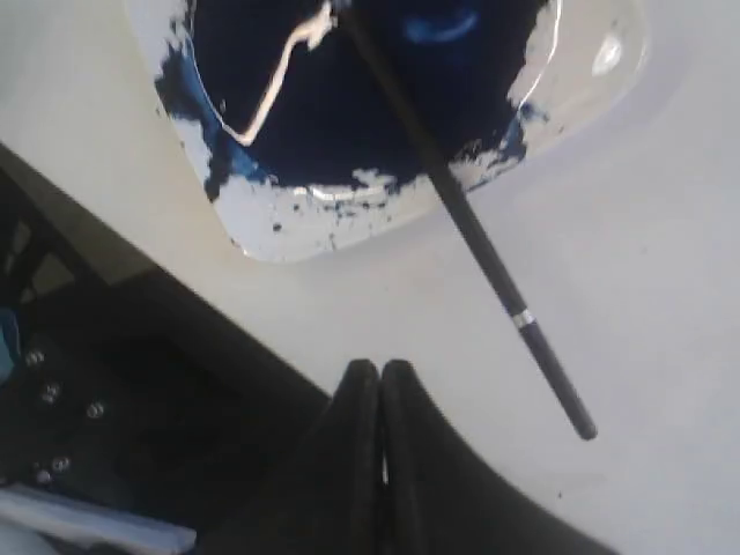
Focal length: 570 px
Input: Compute the norm of the vector from the spot at x=508, y=191 to the brush located at x=486, y=260. Give it in centimeters. Reply in plain English.
Output: About 3.7 cm, straight-line.
Input: At what distance from the camera does the spot at x=508, y=191 appear, in centimeters? Reply in plain English.
Output: Depth: 28.6 cm.
Input: Which has the larger distance to the camera, the brush located at x=486, y=260 or the spot at x=81, y=295? Reply in plain English.
Output: The spot at x=81, y=295 is further.
Input: What's the camera depth reading for the spot at x=46, y=231, in centimeters? Reply in plain English.
Output: Around 34.2 cm.
Input: What distance separates the spot at x=46, y=231 from the spot at x=260, y=377, in centimeters? Reply in plain English.
Output: Just about 15.8 cm.
Input: Which of the spot at x=230, y=525 and the spot at x=260, y=377 is at the front, depth-wise? Reply in plain English.
Output: The spot at x=230, y=525 is the nearer one.
Input: Between the spot at x=82, y=273 and the spot at x=81, y=295, how far is it, in centimeters? Reply in plain English.
Output: It comes to 1.3 cm.
